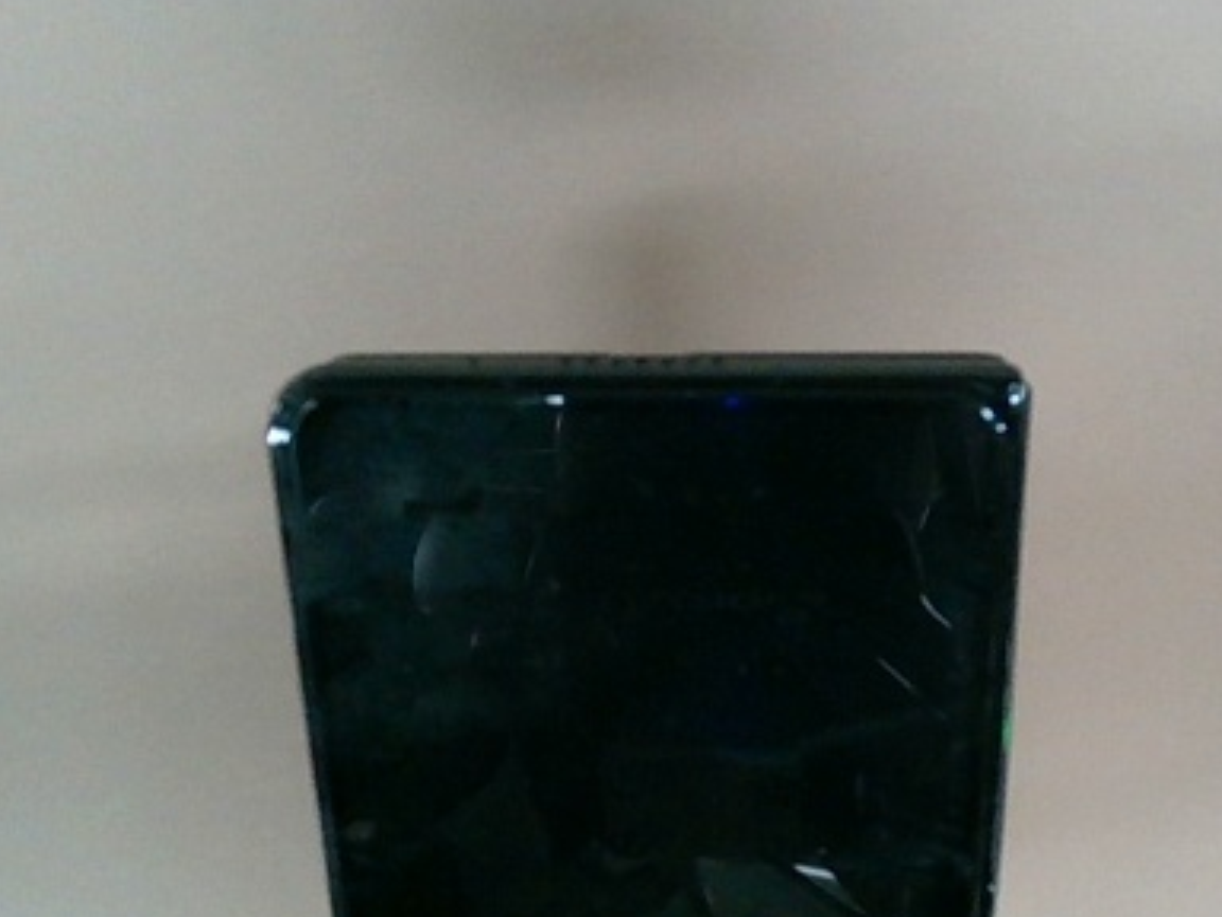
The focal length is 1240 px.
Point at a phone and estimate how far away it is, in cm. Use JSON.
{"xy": [657, 625], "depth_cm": 11.9}
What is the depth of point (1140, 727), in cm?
31.2
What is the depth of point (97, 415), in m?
0.246
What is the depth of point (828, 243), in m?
0.242
